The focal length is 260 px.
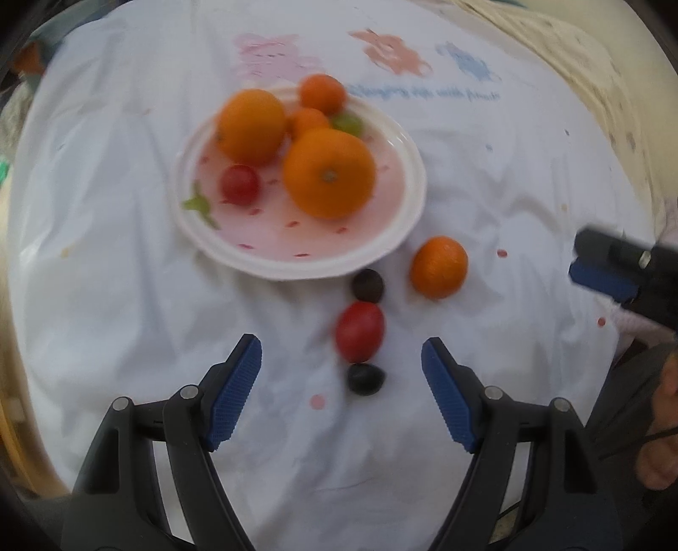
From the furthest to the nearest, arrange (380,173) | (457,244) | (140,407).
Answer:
(380,173) > (457,244) > (140,407)

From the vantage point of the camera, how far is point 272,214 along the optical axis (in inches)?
7.37

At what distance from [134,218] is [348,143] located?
166 millimetres

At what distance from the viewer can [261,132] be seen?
0.526 feet

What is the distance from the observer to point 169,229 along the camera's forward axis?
0.15m

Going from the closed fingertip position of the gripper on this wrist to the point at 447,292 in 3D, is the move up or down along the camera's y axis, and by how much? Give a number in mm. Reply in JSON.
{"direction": "up", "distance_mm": 21}

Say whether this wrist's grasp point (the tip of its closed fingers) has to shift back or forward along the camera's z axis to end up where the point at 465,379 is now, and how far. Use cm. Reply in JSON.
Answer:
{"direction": "back", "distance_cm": 5.4}

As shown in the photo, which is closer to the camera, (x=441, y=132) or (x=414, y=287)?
(x=414, y=287)

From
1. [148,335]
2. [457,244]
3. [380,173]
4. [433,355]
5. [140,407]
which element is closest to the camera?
[140,407]

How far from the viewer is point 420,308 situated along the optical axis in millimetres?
179

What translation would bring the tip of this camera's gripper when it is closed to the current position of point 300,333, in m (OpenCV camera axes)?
(-0.025, 0.005, 0.031)

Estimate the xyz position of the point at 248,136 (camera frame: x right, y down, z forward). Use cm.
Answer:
(-6.5, -9.5, 15.8)

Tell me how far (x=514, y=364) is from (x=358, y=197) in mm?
172

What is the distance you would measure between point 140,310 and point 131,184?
109mm

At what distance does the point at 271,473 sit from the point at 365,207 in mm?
199

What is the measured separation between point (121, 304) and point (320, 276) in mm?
137

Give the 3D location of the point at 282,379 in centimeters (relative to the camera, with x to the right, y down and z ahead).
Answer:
(-3.6, 6.7, 14.9)

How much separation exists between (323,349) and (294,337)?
0.065ft

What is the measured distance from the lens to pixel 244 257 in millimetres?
150

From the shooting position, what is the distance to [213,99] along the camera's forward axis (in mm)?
204

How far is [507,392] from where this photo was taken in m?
0.15

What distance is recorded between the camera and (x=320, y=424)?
0.14 metres

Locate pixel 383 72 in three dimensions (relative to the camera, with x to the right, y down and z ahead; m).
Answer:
(0.054, -0.249, 0.253)

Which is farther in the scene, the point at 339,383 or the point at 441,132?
the point at 441,132

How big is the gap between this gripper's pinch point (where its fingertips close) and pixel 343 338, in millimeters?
21

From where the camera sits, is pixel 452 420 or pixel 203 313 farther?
pixel 203 313

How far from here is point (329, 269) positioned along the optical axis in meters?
0.15
